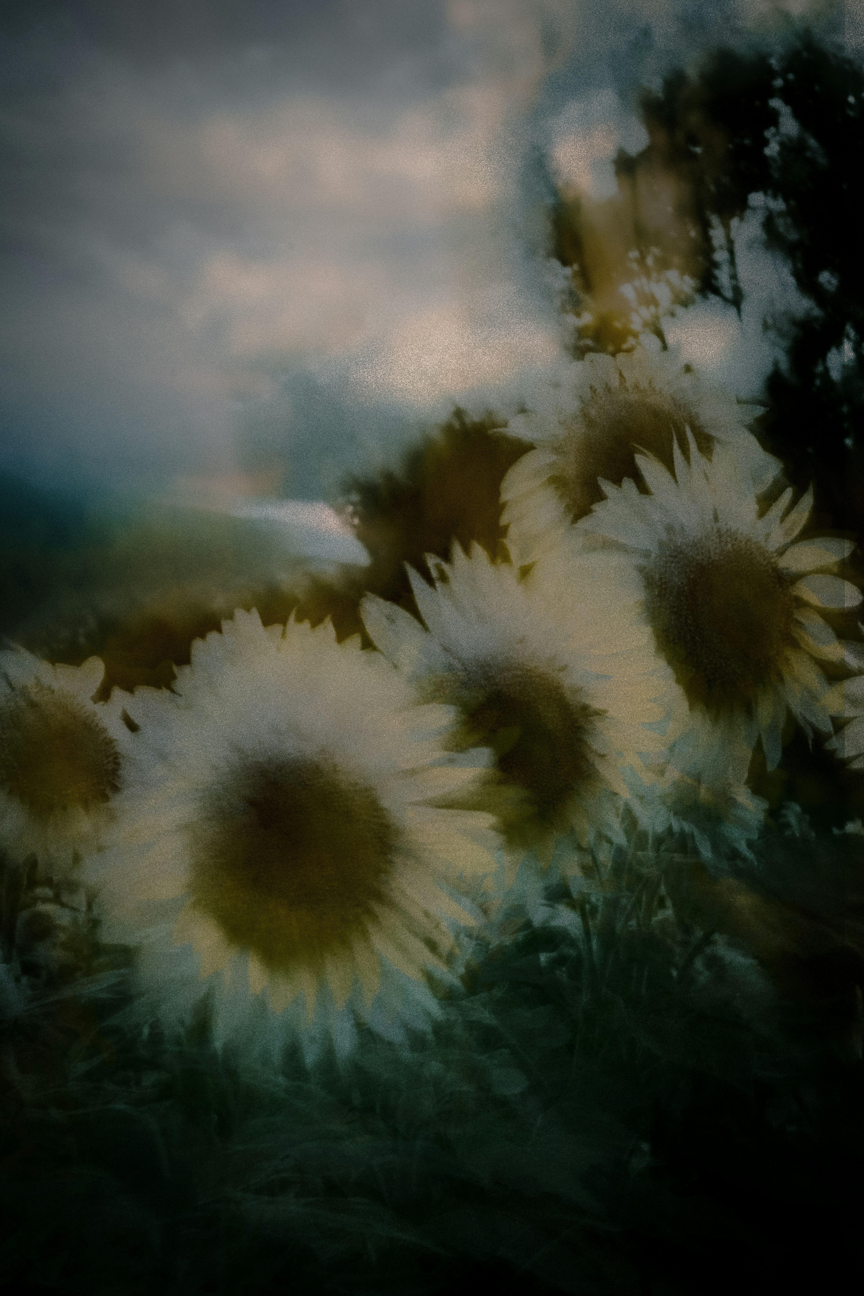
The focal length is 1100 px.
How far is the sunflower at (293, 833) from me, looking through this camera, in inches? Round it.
22
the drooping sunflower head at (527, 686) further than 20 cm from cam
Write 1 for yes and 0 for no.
1
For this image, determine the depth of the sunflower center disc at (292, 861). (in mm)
574
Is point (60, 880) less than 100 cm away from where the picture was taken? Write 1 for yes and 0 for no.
1
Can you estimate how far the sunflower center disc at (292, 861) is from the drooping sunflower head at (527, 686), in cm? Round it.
16
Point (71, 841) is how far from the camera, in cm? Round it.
64
